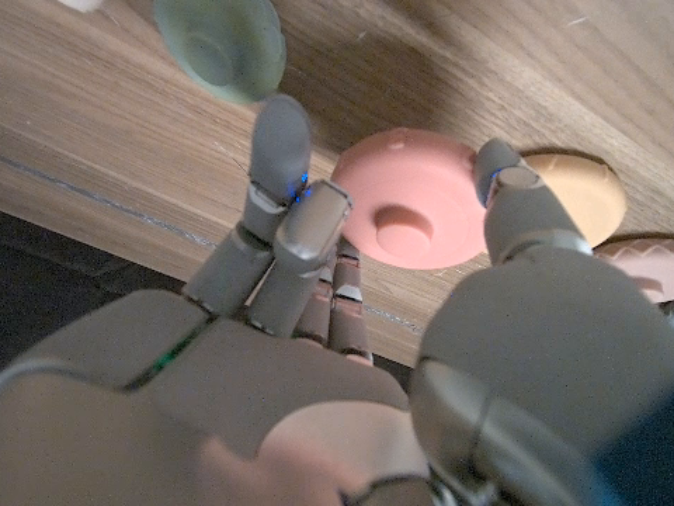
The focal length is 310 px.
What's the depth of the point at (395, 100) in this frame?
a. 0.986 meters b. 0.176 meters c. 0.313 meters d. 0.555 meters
b
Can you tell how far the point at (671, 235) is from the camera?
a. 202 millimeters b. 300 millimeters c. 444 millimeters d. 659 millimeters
a
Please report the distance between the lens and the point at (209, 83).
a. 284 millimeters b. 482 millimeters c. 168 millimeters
c
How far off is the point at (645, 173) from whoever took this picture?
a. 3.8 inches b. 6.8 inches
b
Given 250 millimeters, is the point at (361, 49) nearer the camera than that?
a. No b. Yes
b
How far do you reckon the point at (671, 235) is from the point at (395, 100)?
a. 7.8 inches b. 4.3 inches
a
